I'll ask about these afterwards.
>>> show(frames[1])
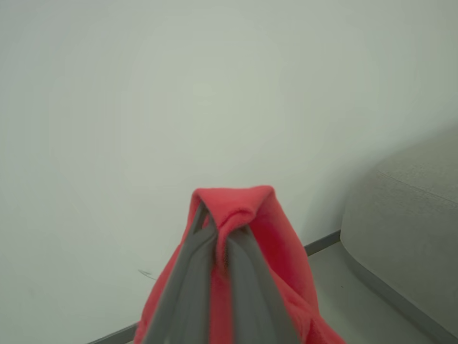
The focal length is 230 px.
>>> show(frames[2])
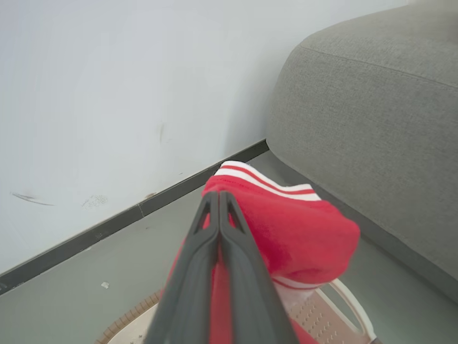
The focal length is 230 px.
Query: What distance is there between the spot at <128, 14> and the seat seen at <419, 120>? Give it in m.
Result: 0.403 m.
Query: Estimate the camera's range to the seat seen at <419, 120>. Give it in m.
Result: 0.272 m.
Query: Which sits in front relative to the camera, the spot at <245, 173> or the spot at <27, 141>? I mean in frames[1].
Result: The spot at <27, 141>.
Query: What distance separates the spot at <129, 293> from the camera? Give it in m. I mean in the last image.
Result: 0.411 m.
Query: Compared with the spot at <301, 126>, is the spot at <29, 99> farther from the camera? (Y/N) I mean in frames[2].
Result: N.
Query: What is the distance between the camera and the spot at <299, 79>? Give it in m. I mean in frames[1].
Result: 0.447 m.
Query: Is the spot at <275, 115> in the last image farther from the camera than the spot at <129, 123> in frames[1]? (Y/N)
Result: Y.
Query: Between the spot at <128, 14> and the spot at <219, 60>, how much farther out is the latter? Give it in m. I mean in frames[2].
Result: 0.127 m.
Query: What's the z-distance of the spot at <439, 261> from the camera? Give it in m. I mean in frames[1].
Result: 0.376 m.
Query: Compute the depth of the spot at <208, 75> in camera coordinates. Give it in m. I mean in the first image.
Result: 0.374 m.
